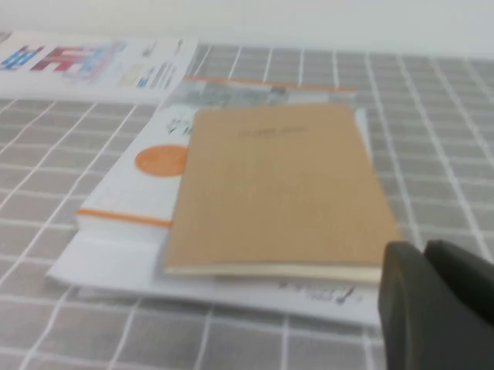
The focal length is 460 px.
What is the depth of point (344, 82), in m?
0.636
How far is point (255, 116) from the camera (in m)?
0.433
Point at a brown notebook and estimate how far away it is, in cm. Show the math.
Position in the image: (282, 196)
Endpoints: (180, 185), (384, 194)
Span in pixels = sqrt((384 - 180)^2 + (194 - 185)^2) = 204 px
Physical span ≈ 14.7 cm
Distance from the camera = focal length * physical span / span in pixels = 460 * 14.7 / 204 = 33.1 cm
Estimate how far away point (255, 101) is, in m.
0.500
